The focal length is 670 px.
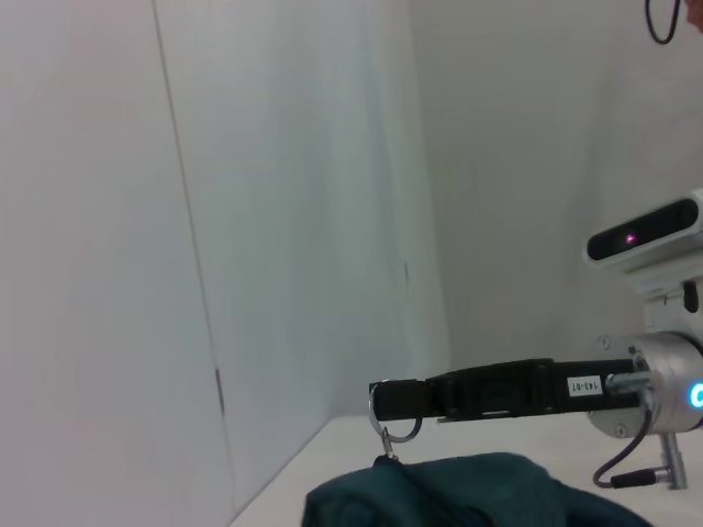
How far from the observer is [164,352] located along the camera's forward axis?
0.532 meters

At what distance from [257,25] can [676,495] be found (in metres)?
0.620

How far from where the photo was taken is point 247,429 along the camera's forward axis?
64.5cm

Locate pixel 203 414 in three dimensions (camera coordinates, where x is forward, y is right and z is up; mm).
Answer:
(577, -121, -127)

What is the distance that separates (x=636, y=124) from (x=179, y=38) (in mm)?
1140

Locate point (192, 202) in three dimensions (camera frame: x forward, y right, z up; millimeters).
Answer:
(591, -134, 57)

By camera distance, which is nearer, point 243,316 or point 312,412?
point 243,316

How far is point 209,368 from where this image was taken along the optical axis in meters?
0.591

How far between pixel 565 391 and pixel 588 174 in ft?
3.912

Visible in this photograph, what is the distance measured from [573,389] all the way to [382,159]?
0.846 meters

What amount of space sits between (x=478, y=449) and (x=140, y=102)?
1.549ft

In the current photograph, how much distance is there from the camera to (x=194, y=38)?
624mm

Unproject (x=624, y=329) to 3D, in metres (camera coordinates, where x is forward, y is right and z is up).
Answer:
(1.495, 0.621, -0.141)

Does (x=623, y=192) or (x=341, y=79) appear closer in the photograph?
(x=341, y=79)

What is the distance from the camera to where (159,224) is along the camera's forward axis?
542 mm

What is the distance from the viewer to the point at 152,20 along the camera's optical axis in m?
0.561

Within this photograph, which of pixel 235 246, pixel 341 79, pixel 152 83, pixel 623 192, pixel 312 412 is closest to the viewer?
pixel 152 83

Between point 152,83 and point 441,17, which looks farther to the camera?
point 441,17

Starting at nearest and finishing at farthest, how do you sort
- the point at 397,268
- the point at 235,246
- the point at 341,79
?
1. the point at 235,246
2. the point at 341,79
3. the point at 397,268

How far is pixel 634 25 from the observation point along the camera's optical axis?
4.635 feet

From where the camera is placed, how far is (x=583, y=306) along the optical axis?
151.0 centimetres

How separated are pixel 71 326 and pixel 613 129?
51.28 inches

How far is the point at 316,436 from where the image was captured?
0.803 metres
